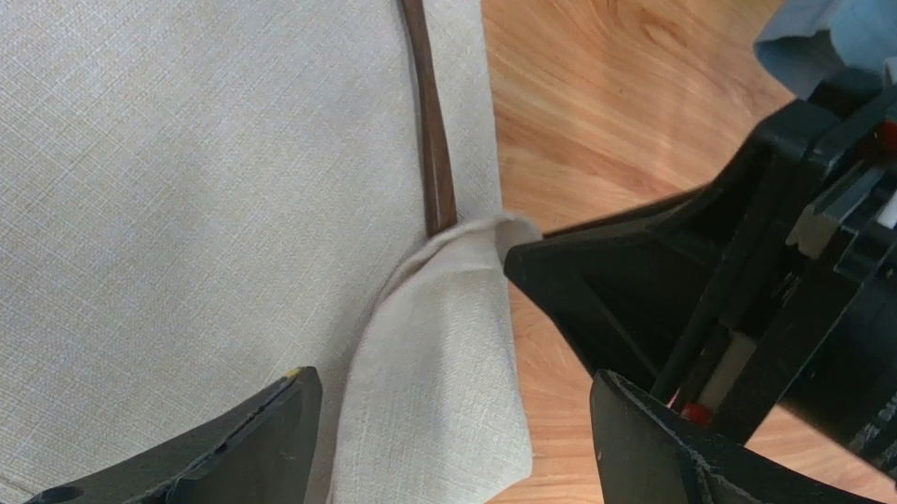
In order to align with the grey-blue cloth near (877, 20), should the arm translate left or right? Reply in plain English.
Measured against the claw, the grey-blue cloth near (877, 20) lies right.
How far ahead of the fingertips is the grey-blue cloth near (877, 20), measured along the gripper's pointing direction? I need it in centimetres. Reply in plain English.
In the gripper's forward direction, the gap from the tips to the grey-blue cloth near (877, 20) measures 21.7 cm.
